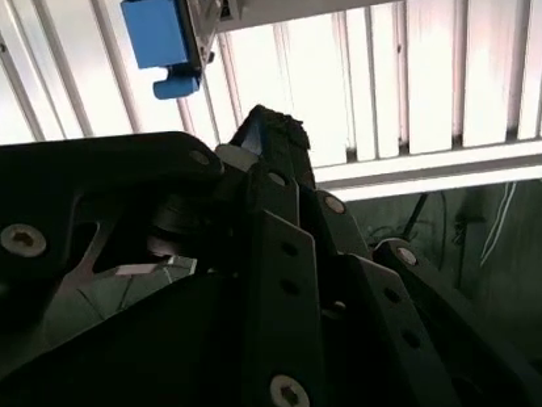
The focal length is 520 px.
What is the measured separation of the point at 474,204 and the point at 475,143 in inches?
44.31

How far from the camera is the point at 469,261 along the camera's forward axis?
1570 mm

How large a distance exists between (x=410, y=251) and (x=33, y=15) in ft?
1.074

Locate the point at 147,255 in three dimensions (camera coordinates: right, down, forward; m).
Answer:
(-0.025, 0.011, 0.107)

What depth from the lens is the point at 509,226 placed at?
1.499 m

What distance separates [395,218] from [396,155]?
3.641 feet

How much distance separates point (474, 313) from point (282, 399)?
0.208 feet

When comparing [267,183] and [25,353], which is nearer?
[25,353]

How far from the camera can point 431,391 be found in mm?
77

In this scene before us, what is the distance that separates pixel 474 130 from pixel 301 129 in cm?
27.5

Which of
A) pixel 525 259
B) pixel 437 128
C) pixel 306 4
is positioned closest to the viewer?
pixel 306 4

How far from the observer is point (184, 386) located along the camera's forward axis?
0.224 feet

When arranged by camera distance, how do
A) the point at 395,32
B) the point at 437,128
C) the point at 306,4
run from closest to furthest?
the point at 306,4
the point at 395,32
the point at 437,128

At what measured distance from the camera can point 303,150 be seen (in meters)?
0.154

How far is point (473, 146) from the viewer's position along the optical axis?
40.7 cm

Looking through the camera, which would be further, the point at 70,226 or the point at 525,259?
the point at 525,259

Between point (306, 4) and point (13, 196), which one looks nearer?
point (13, 196)

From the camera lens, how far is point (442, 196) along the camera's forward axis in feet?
4.730

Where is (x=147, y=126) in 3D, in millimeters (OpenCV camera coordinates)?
(-95, -59, 395)

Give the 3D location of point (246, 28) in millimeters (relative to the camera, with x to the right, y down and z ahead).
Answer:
(-17, -118, 344)

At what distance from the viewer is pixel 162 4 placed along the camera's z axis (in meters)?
0.186

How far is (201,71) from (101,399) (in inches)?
6.41

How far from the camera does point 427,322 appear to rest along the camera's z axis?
0.359 feet
